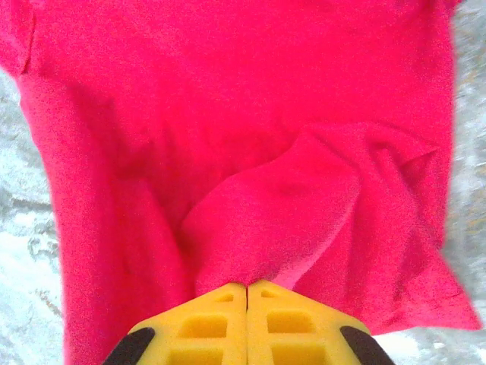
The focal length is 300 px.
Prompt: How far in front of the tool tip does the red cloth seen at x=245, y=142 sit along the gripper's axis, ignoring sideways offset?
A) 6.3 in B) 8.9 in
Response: A) 6.3 in

